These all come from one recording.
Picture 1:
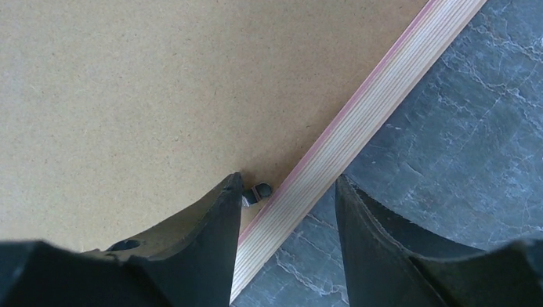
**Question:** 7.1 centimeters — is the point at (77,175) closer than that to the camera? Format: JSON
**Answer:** {"estimate": false}

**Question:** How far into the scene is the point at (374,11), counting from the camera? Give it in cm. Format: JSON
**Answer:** {"estimate_cm": 13.9}

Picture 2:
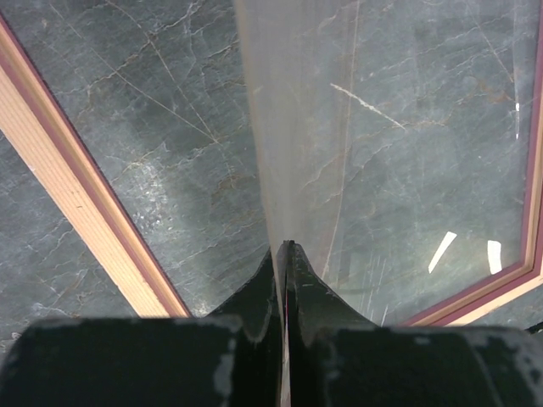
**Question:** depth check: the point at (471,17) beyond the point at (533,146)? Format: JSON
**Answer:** {"estimate": false}

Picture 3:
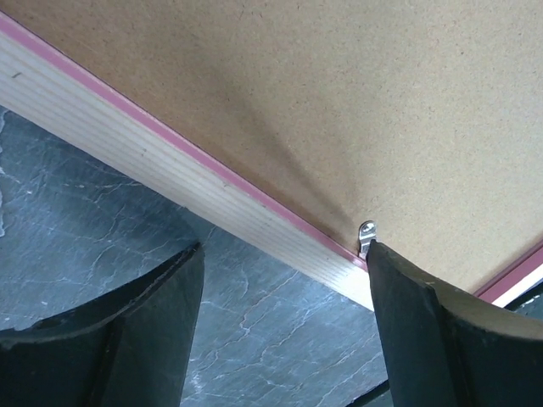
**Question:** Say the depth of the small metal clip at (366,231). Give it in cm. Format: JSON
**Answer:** {"estimate_cm": 15.8}

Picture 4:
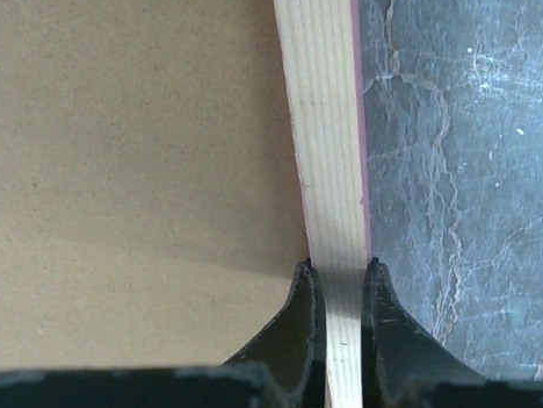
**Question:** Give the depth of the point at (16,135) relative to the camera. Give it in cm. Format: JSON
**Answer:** {"estimate_cm": 14.7}

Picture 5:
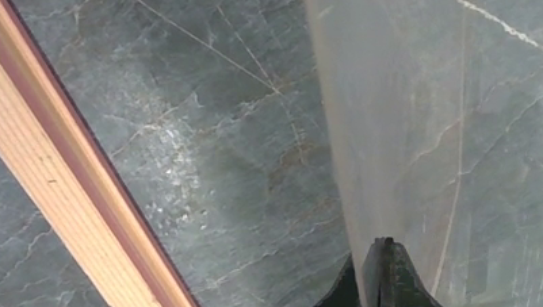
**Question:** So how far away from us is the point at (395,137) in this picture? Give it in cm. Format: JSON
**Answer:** {"estimate_cm": 23.4}

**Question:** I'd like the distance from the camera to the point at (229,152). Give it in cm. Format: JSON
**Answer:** {"estimate_cm": 22.5}

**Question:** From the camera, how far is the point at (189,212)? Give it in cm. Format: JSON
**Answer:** {"estimate_cm": 23.3}

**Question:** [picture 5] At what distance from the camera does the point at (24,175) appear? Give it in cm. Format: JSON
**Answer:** {"estimate_cm": 21.6}

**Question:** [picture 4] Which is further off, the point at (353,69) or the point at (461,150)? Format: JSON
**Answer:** {"estimate": "point at (461,150)"}

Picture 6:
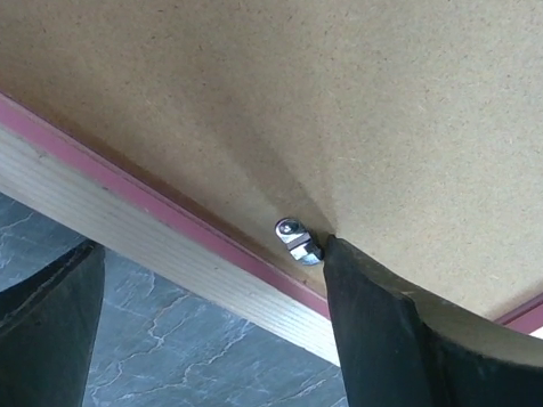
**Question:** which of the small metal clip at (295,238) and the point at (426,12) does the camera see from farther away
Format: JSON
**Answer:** {"estimate": "small metal clip at (295,238)"}

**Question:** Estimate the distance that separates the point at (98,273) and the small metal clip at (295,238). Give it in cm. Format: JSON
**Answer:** {"estimate_cm": 5.8}

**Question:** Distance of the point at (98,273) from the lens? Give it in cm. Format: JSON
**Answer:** {"estimate_cm": 13.6}

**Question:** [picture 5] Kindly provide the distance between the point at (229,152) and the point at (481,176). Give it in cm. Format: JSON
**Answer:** {"estimate_cm": 10.9}

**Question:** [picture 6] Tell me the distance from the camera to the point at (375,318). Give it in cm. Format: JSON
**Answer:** {"estimate_cm": 10.5}

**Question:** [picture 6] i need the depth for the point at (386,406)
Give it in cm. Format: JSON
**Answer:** {"estimate_cm": 9.9}

